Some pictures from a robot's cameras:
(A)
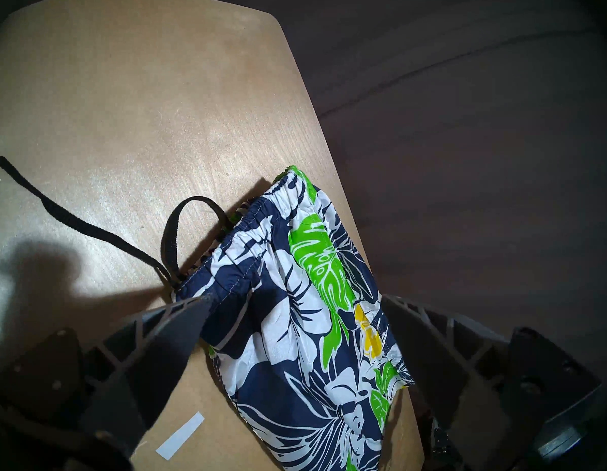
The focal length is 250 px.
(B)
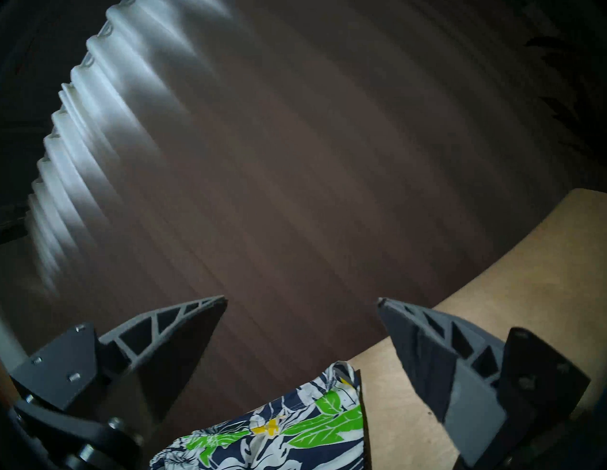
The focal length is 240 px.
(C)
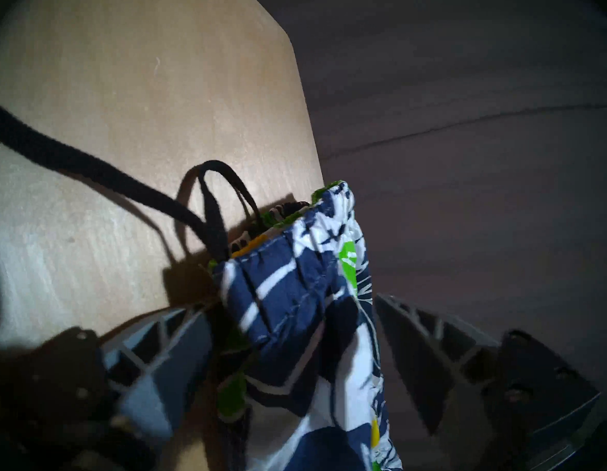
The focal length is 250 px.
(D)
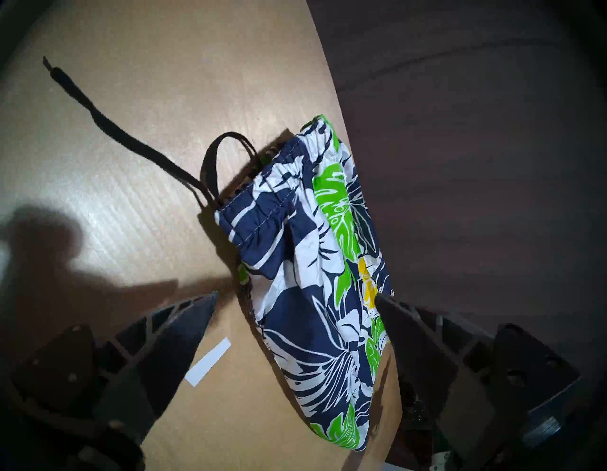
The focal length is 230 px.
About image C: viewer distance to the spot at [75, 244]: 69 millimeters
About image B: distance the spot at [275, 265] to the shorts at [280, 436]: 697 millimeters
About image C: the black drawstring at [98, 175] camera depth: 78 millimeters
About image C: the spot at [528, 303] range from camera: 726 millimeters
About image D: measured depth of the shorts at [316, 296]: 186 millimeters
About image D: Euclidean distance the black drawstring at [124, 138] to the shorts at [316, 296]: 175 millimeters
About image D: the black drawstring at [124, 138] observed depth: 129 millimeters
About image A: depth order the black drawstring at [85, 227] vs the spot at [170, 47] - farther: The spot at [170, 47]
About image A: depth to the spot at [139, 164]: 169 millimeters
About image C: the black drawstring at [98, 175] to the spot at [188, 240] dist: 46 millimeters
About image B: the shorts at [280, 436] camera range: 367 millimeters
